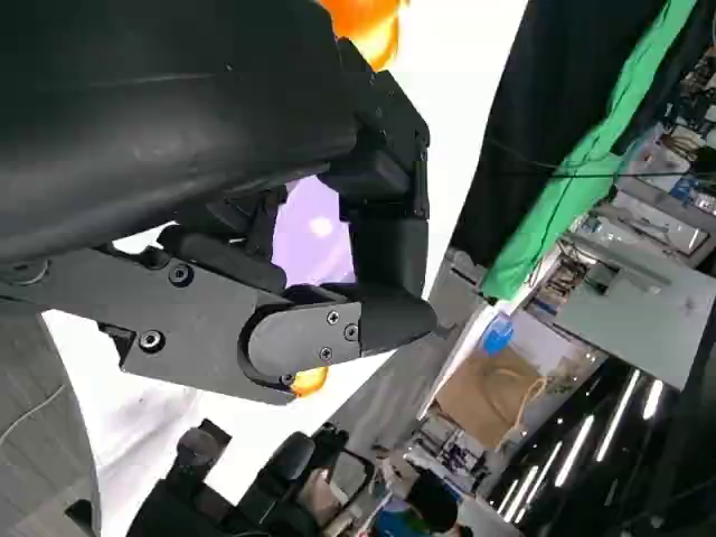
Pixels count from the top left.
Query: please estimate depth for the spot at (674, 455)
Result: About 11 feet
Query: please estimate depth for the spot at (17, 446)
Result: About 3 feet
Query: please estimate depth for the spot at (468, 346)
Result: About 4 feet
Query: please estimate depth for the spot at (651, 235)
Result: About 16 feet
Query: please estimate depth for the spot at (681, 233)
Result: About 15 feet
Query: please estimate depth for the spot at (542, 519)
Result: About 14 feet
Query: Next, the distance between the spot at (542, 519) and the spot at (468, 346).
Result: About 13 feet
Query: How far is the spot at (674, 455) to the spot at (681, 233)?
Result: About 8 feet
